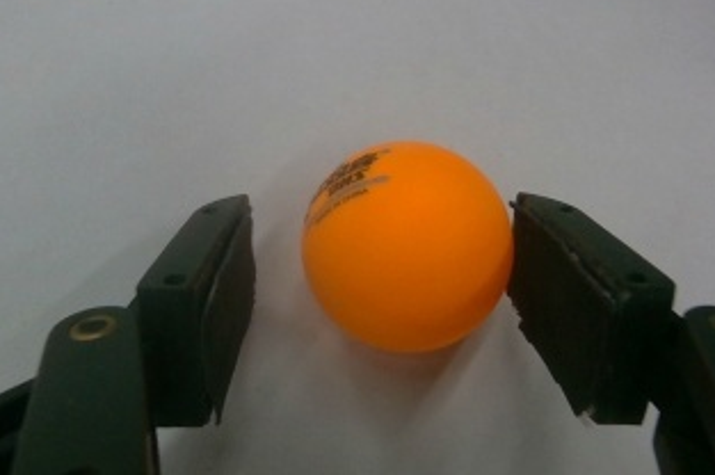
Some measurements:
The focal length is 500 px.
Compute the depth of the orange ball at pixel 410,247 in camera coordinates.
71 mm
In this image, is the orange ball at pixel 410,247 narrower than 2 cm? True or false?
false
